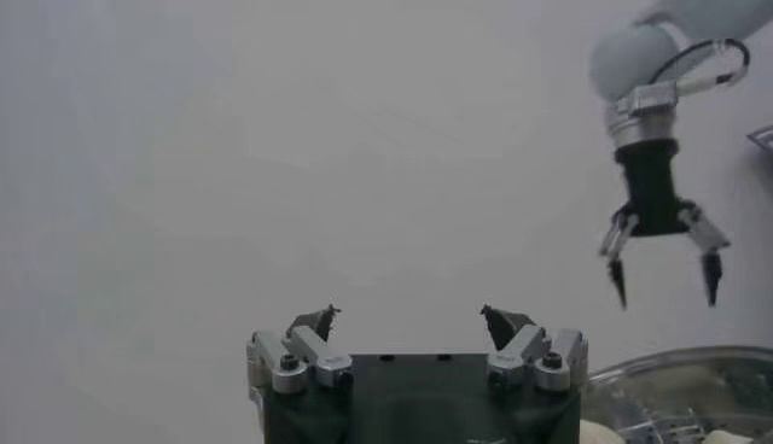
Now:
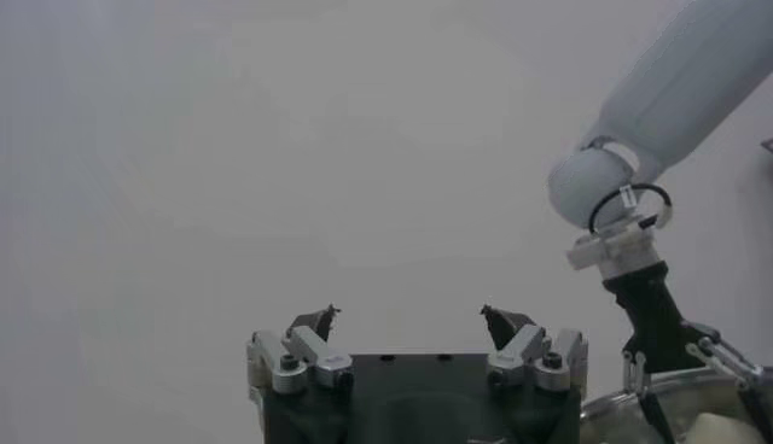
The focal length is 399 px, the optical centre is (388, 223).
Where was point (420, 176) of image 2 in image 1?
[410, 159]
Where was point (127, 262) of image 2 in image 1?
[112, 239]
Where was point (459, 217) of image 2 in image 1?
[447, 201]
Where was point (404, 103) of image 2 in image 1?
[395, 85]
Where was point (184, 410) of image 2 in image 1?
[168, 387]
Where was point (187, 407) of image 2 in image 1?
[172, 383]
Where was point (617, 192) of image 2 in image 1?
moved
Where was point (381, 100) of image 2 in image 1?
[372, 82]
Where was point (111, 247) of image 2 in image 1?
[96, 224]
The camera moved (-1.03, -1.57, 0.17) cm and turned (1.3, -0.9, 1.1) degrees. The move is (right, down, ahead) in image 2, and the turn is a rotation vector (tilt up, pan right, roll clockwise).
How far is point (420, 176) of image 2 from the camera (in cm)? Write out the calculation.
Same point in image 1: (410, 159)
Lens distortion: small
With the camera's turn undone = (410, 159) rotated by (-1.3, 0.9, -1.1) degrees = (415, 168)
Parallax in y = 168 - 176 = -8 px, too small to triangulate
Depth ≈ 78.6 cm
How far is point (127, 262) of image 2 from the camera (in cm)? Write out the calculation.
Same point in image 1: (112, 239)
Lens distortion: small
With the camera's turn undone = (112, 239) rotated by (-1.3, 0.9, -1.1) degrees = (121, 253)
Parallax in y = 253 - 262 = -9 px, too small to triangulate
Depth ≈ 70.2 cm
